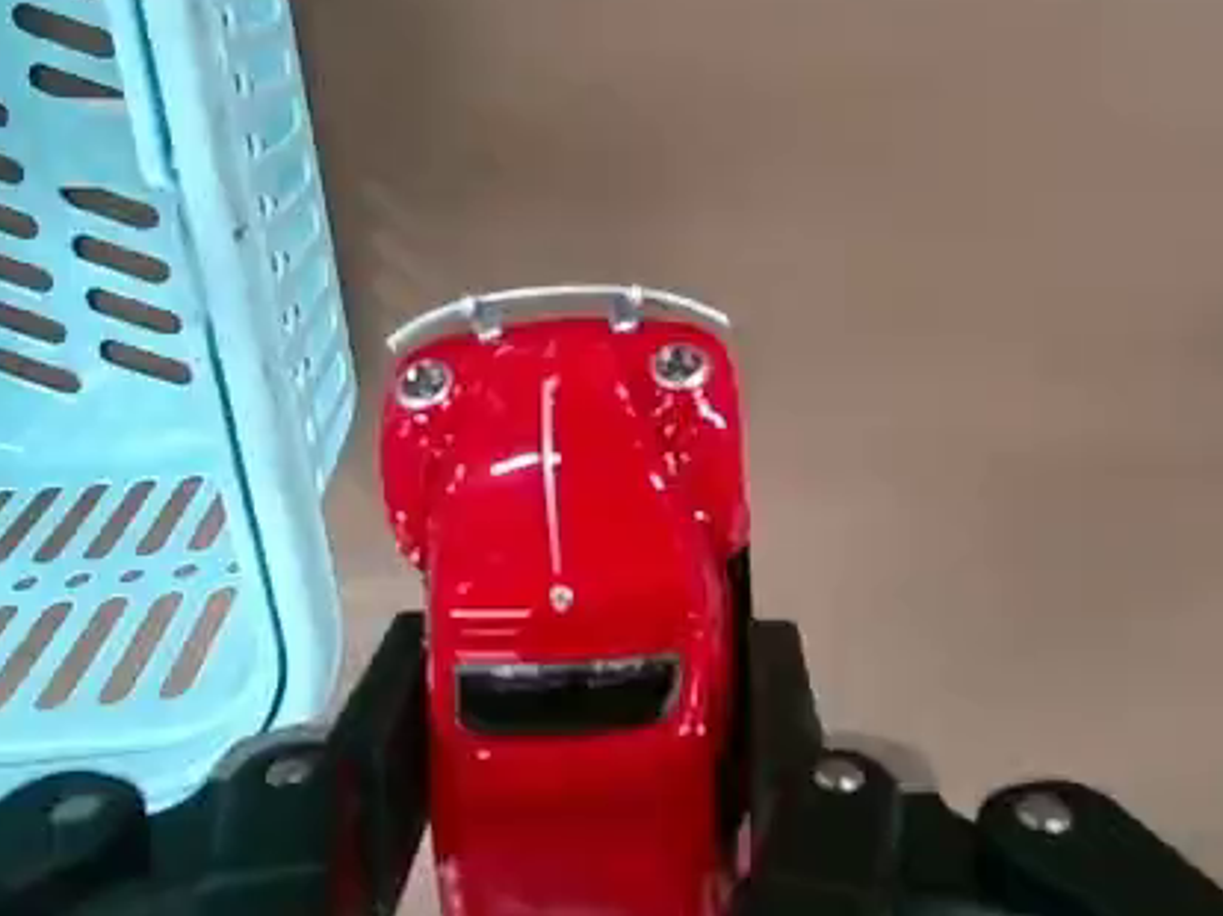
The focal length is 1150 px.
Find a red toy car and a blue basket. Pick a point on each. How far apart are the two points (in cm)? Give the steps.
Red toy car: pixel (559, 456), depth ≈ 13.3 cm
Blue basket: pixel (36, 376), depth ≈ 46.2 cm
Difference across the image ≈ 24.2 cm
Depth difference = 46.2 - 13.3 = 32.9 cm
Straight-line distance = √(difference across the image² + depth difference²) = √(24.2² + 32.9²) = 40.8 cm
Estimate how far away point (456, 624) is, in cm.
12.7
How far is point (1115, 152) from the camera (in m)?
0.434
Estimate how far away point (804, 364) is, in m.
0.462
